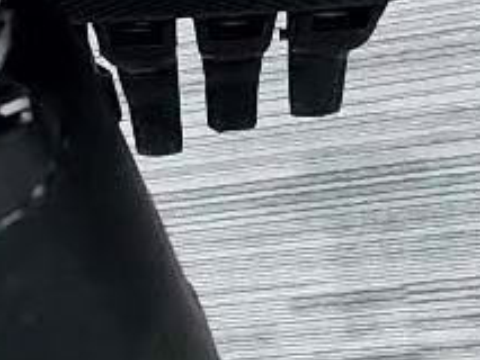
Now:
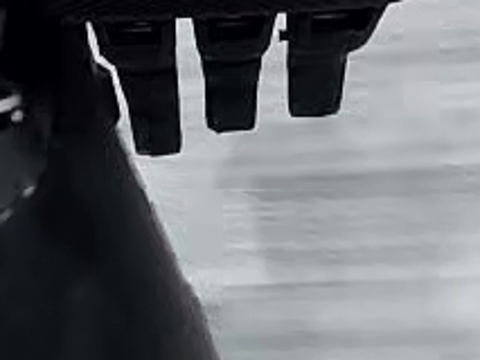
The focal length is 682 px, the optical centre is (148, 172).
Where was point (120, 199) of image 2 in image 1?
on the gripper
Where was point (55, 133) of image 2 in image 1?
on the gripper
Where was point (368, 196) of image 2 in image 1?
hidden
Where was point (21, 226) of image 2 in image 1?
on the gripper
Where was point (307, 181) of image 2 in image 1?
hidden
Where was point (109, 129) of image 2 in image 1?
on the gripper
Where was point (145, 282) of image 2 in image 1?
on the gripper
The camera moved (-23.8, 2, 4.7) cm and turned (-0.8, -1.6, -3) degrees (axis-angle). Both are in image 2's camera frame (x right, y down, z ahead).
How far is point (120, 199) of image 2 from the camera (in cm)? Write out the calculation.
Match in image 1: it moves with the camera, so can't triangulate
Depth by eye ≈ 7.3 cm
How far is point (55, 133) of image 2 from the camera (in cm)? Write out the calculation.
Match in image 1: it moves with the camera, so can't triangulate
Depth by eye ≈ 6.7 cm
